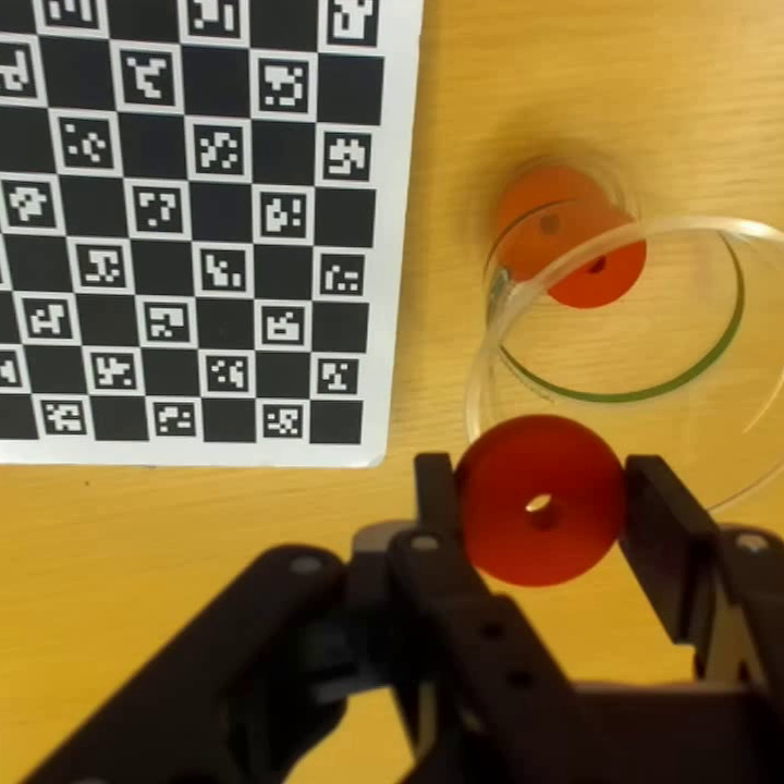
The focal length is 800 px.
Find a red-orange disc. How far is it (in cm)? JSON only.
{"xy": [540, 466], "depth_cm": 16.2}
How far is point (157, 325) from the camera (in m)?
0.279
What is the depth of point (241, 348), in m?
0.286
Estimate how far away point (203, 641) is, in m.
0.101
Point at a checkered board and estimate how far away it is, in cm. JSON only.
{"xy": [51, 199], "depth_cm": 25.4}
